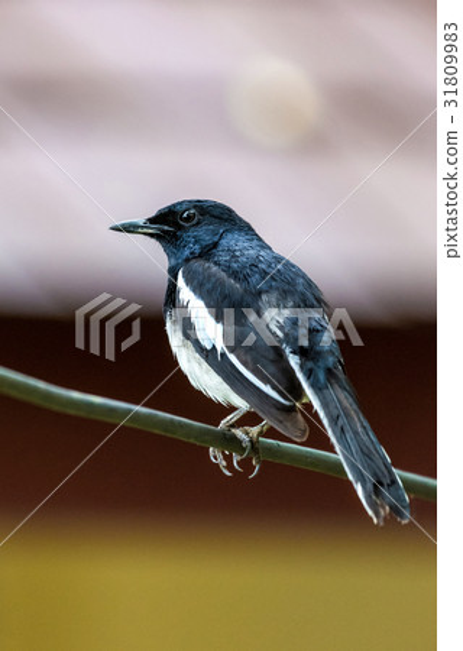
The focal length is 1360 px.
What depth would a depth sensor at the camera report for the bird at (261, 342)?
57.9 centimeters
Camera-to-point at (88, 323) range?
56.2 centimeters
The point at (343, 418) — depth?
53.1 centimeters
